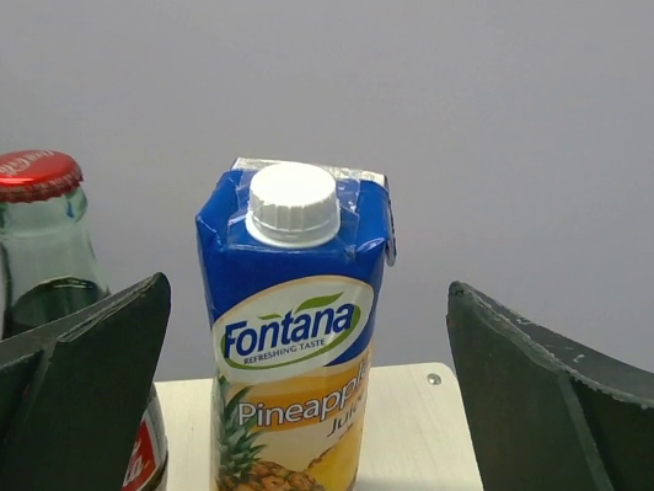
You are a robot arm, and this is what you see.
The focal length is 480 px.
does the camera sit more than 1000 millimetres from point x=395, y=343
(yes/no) No.
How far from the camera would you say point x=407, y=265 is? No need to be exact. 495 millimetres.
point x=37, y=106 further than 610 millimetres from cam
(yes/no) No.
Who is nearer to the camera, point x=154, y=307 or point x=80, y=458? Point x=80, y=458.
